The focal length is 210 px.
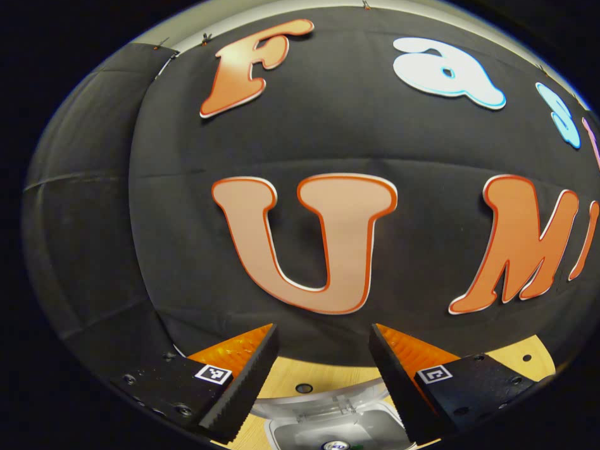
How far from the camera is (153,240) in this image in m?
0.43

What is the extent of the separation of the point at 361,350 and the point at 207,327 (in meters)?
0.44

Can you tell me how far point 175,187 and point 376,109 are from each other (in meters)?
0.47

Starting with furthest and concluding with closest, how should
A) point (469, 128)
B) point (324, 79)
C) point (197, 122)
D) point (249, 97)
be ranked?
point (197, 122), point (249, 97), point (324, 79), point (469, 128)

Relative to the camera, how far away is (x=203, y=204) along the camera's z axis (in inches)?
16.60

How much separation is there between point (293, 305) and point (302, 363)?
0.33 m

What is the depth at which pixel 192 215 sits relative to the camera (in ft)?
1.41

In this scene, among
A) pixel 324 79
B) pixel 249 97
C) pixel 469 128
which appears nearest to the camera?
pixel 469 128

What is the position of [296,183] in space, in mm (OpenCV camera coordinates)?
(-7, -81, 340)

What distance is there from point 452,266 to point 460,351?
359 mm

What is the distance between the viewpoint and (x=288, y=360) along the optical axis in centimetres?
53.6

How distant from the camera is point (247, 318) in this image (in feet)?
1.54

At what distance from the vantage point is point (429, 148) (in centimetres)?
25.9

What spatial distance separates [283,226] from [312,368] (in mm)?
550

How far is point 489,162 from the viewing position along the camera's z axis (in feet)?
0.71

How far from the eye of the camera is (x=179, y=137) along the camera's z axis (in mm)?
399

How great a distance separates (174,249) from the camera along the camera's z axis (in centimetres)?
43.8

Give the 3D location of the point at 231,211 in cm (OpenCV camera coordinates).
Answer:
(-14.0, -3.2, 39.4)

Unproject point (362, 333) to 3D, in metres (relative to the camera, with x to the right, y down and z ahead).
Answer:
(0.136, 0.283, 0.386)

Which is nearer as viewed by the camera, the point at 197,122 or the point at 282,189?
the point at 282,189

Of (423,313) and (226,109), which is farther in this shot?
(226,109)

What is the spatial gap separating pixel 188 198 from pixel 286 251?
0.27m

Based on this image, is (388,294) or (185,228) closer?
(388,294)
